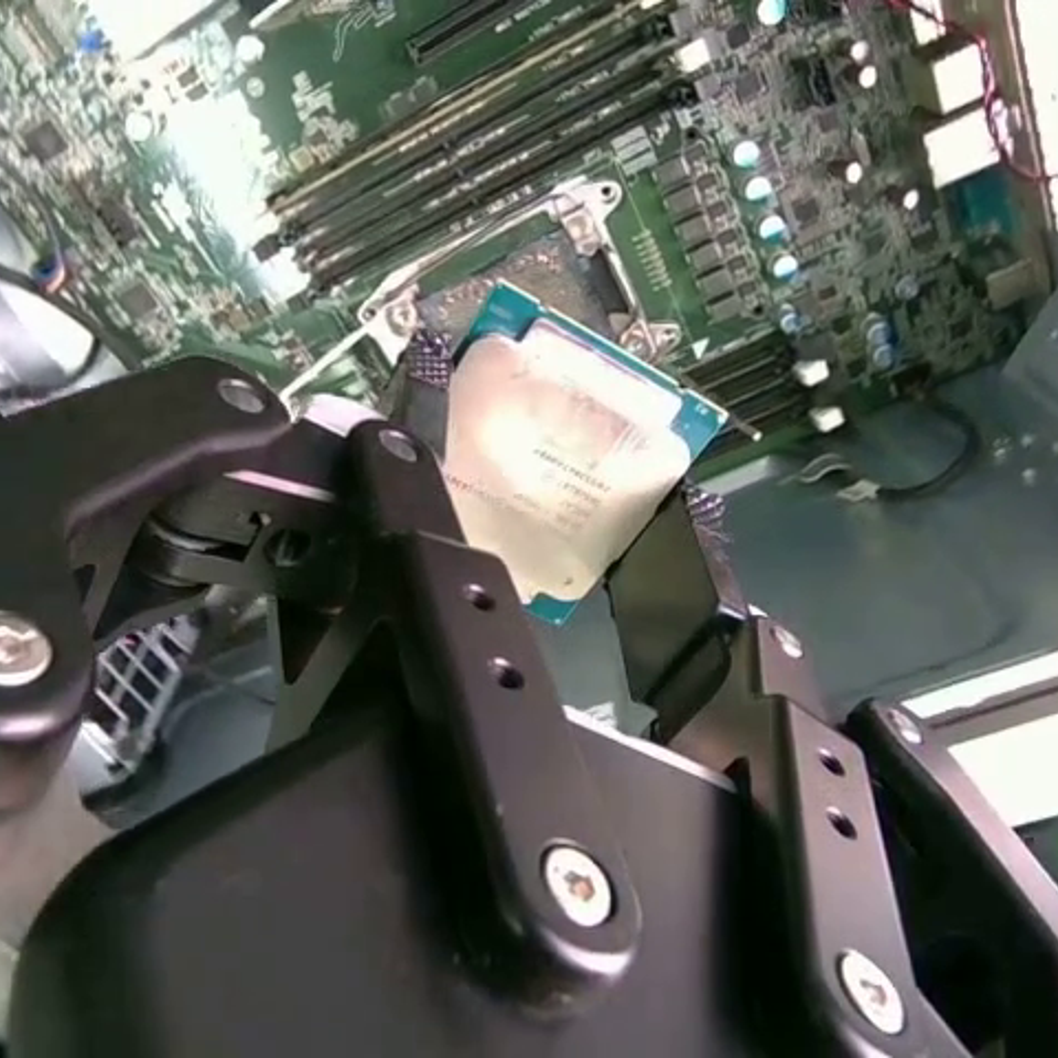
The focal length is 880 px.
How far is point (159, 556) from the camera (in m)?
0.099
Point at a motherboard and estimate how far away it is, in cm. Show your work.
Pixel: (283, 188)
Opposite edges: (25, 223), (1019, 223)
Apparent size = 1019 - 25 = 994 px
True size: about 33.8 cm
Distance from the camera = focal length * true size / apparent size = 880 * 33.8 / 994 = 29.9 cm
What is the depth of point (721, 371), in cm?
32.4
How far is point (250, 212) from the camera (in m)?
0.303
